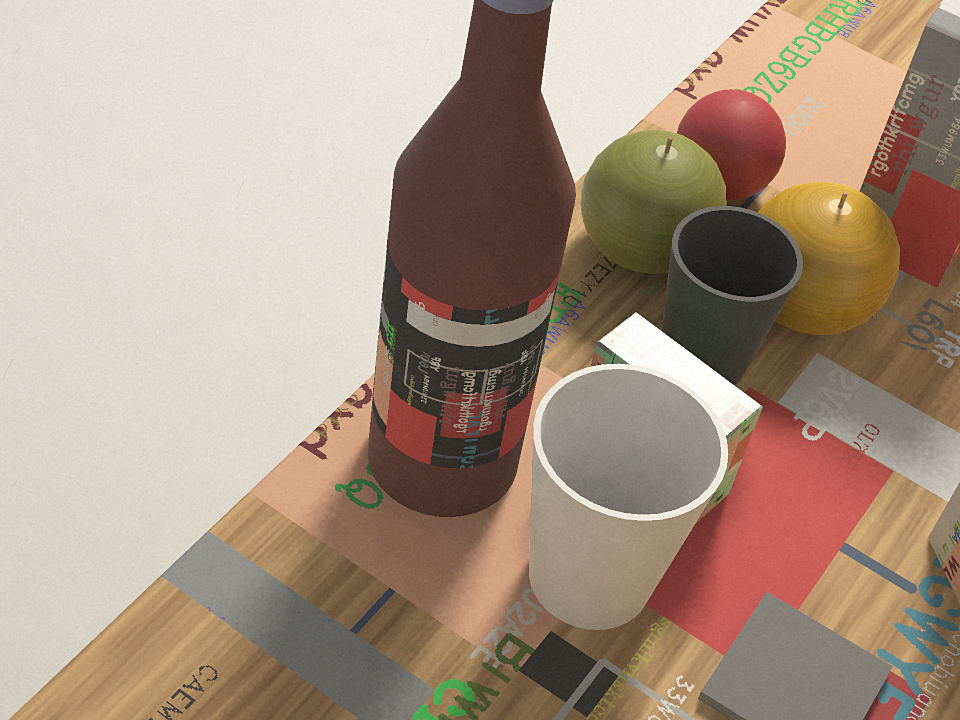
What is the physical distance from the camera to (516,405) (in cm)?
72.6

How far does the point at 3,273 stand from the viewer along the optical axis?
166.4 cm

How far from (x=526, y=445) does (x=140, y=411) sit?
0.84 meters

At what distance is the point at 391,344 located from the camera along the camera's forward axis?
705mm

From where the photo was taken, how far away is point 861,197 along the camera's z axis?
847 millimetres

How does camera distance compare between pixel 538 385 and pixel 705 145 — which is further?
pixel 705 145

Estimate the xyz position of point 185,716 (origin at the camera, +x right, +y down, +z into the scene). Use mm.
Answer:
(-128, 155, 691)

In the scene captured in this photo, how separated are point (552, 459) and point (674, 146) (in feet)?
0.72

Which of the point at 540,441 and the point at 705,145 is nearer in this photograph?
the point at 540,441

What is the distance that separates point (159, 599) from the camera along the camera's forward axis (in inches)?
28.61

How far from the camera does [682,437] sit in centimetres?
71.4

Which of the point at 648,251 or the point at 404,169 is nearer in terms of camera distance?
the point at 404,169

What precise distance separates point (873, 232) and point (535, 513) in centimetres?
26.0

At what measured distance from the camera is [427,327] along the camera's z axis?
67.6 cm

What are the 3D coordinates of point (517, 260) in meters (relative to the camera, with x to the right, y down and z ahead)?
(0.015, -0.040, 0.642)

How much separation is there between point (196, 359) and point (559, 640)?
0.95 metres

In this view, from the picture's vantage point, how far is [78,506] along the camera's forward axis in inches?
58.54
